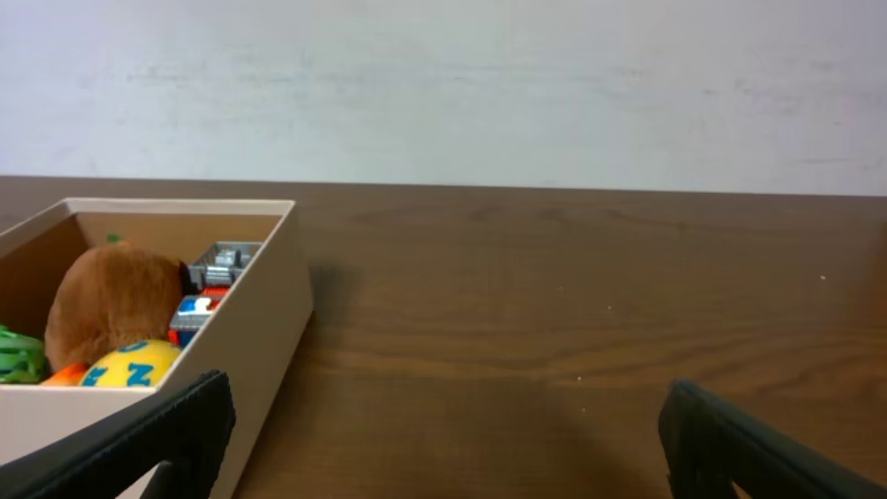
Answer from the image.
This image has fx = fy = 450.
How far is the brown plush from where the fingertips are?
=> 26.7 cm
Given the gripper's current pointing direction, how far ahead of the fingertips is the green toy at (22,359)?
=> 13.2 cm
Left or right: which way must the jaws travel to line up with the green toy at (22,359)?
=> left
